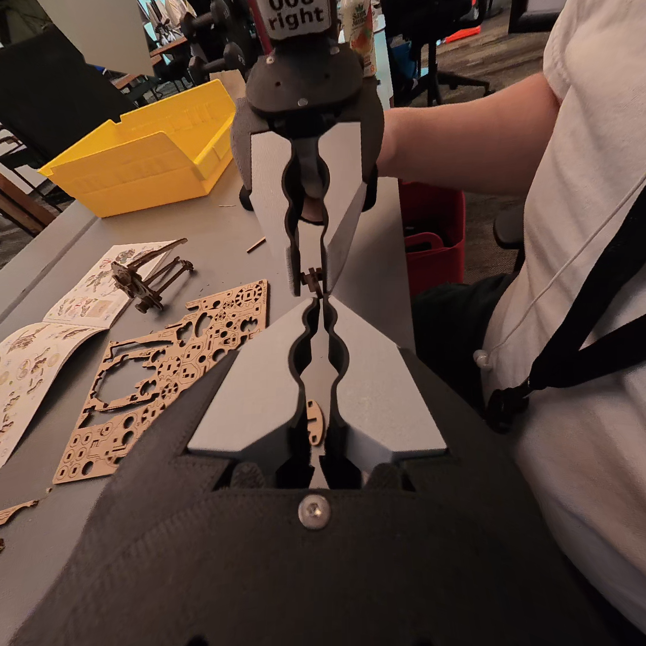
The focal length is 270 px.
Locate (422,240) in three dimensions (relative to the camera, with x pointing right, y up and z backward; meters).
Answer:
(0.313, 0.260, -0.850)

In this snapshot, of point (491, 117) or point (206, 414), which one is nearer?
point (206, 414)

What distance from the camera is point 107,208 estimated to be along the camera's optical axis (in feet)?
1.669

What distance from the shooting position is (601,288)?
4.49 inches

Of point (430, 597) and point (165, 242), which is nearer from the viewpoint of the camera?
point (430, 597)

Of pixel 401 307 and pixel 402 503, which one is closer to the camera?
pixel 402 503

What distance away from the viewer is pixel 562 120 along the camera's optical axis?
162 millimetres

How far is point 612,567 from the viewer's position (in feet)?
0.476

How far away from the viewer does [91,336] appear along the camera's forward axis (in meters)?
0.317

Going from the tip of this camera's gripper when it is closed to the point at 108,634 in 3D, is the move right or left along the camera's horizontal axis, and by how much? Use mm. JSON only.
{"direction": "left", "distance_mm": 29}

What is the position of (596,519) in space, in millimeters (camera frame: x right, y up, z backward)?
(139, -100, -137)

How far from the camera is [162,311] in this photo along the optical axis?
1.013ft

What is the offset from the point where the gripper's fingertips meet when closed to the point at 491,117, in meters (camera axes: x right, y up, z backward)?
(0.150, 0.168, -0.088)

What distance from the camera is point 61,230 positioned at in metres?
0.567

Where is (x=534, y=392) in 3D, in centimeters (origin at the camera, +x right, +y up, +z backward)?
(13.5, -4.4, -17.2)

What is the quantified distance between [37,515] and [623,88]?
1.422 feet

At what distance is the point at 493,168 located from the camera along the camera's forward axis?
0.259 meters

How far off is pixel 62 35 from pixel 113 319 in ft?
4.040

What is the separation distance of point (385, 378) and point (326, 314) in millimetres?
50

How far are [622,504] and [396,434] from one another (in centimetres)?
13.9

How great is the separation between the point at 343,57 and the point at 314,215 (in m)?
0.097

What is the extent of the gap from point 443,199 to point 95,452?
1146 millimetres

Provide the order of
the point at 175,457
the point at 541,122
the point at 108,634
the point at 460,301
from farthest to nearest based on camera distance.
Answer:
the point at 460,301
the point at 541,122
the point at 175,457
the point at 108,634

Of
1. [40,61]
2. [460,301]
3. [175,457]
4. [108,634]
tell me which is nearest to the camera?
[108,634]

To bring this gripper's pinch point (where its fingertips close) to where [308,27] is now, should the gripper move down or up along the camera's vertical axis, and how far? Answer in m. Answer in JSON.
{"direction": "up", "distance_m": 0.162}

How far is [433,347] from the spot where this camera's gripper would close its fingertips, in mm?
237

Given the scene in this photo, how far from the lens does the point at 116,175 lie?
1.450ft
